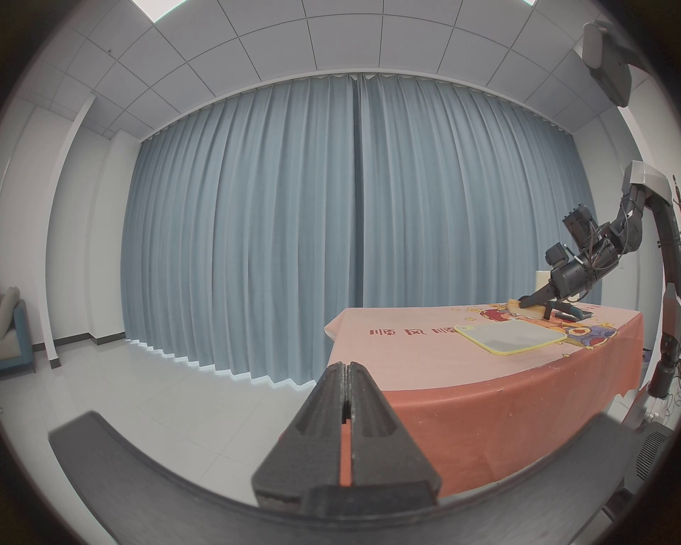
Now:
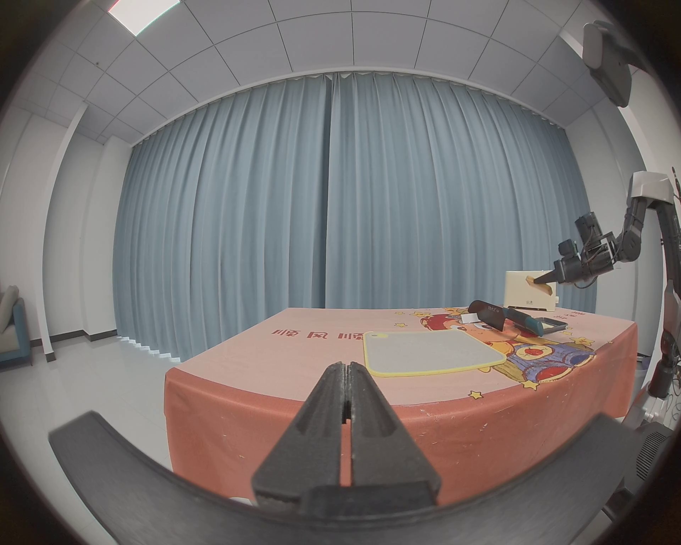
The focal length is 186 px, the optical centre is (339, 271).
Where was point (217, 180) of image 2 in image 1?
[241, 176]
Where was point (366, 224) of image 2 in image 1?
[400, 225]
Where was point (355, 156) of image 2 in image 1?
[387, 158]
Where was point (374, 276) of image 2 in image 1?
[408, 276]
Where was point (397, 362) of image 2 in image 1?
[504, 344]
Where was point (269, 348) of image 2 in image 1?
[390, 348]
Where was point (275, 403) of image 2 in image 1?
[468, 388]
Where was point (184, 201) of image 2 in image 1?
[204, 198]
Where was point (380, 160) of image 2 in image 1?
[411, 163]
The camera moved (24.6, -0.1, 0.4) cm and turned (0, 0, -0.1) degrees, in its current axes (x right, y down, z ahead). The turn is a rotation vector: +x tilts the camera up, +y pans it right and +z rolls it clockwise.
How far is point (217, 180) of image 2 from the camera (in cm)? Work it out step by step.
Match in image 1: (241, 176)
Lens distortion: too large to triangulate
Depth ≈ 135.3 cm
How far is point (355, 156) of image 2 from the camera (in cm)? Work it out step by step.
Match in image 1: (387, 158)
Lens distortion: too large to triangulate
Depth ≈ 125.3 cm
